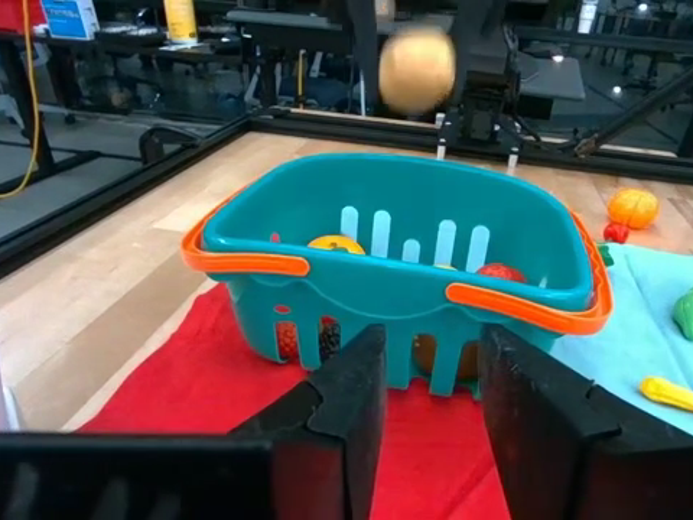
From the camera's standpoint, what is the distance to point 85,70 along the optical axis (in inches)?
149.46

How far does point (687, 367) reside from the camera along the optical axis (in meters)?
0.307

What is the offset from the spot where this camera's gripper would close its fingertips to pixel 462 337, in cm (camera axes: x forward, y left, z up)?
(13.3, -4.0, -2.0)

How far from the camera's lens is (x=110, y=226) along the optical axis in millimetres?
476

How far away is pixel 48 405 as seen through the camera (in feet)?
0.925

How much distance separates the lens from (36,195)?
2.650 metres

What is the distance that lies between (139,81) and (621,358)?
4137 mm

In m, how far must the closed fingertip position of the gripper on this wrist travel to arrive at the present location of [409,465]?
0.161

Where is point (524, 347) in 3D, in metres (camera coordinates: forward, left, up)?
(0.087, -0.034, -0.017)

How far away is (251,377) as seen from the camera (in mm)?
295

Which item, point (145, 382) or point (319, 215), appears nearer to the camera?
point (145, 382)

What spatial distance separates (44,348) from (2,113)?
4.461 metres

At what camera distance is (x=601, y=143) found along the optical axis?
66.4cm

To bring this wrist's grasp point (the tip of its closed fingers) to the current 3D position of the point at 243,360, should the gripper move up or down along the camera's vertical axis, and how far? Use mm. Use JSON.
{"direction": "down", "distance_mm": 45}

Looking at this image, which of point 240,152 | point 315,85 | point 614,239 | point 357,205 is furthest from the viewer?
point 315,85

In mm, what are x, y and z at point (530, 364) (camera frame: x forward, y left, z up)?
(78, -32, -18)

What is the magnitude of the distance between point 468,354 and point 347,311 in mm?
72

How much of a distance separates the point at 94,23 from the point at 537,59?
6.213ft

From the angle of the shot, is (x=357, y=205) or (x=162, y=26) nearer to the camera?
(x=357, y=205)

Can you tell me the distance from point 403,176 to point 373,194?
0.028m

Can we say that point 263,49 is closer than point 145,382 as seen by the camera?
No

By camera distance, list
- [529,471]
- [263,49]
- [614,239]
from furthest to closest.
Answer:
[263,49] → [614,239] → [529,471]

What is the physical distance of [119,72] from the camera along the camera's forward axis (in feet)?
12.355

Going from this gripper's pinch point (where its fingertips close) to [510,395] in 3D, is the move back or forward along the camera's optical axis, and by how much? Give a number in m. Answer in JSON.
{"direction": "back", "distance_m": 0.028}

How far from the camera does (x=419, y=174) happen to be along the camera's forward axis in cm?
35.9

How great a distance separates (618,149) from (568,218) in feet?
1.715

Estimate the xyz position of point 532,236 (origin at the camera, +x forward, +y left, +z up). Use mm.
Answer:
(330, -136, 17)
